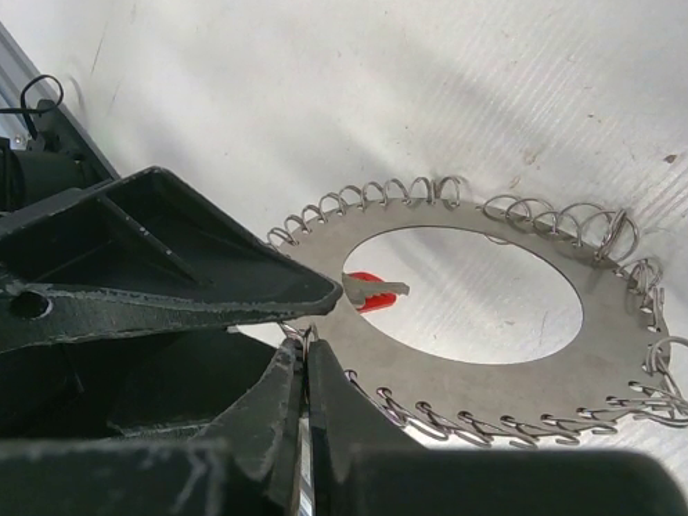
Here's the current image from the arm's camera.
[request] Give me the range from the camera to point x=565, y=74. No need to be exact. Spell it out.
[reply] two hundred thirty-eight millimetres
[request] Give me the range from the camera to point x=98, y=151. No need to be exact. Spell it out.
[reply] four hundred fifty-three millimetres
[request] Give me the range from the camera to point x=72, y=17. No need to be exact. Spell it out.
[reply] four hundred sixty-two millimetres
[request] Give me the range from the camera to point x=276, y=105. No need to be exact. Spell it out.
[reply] three hundred thirty-four millimetres
